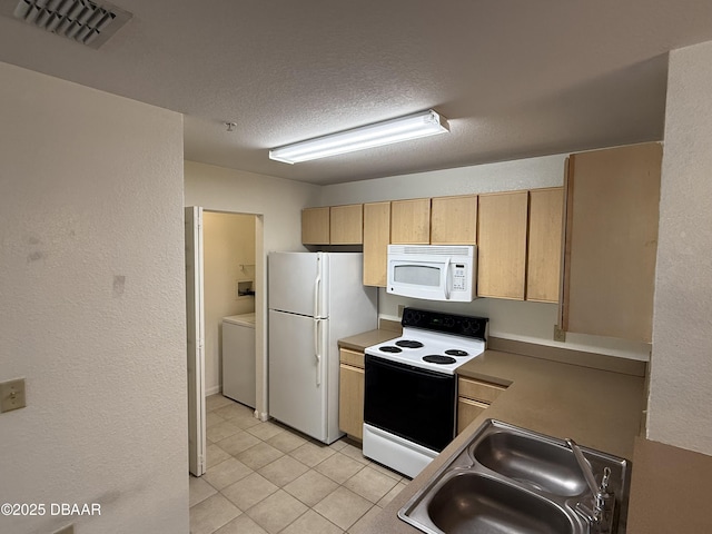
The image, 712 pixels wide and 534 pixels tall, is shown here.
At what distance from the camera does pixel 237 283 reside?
4449mm

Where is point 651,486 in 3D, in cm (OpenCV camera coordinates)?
(87, 64, 106)

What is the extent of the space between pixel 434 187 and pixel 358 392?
1.88 metres

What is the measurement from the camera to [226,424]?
137 inches

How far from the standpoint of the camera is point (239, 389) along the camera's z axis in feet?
12.9

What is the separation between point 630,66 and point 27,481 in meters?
2.79

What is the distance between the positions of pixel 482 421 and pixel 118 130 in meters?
2.16

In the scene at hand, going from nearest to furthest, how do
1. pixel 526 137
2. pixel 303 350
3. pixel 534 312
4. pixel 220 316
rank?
pixel 526 137, pixel 534 312, pixel 303 350, pixel 220 316

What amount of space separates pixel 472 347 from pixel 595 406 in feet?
3.28

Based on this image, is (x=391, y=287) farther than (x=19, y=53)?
Yes

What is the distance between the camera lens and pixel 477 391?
233 cm

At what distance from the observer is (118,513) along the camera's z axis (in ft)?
5.52

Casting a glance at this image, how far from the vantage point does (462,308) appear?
3039 mm

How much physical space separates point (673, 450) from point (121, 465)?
2232 millimetres

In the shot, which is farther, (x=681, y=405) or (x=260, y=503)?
(x=260, y=503)

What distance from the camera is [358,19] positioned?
106 cm

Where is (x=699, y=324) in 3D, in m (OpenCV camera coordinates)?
(1.11, 0.18, 1.16)

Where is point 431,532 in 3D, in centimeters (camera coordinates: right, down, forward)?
(22, 76, 104)

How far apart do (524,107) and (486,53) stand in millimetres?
585

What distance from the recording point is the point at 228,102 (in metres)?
1.69

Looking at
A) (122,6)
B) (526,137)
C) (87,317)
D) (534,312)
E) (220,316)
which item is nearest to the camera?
(122,6)

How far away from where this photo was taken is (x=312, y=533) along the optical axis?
85.0 inches

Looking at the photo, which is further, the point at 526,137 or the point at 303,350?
the point at 303,350
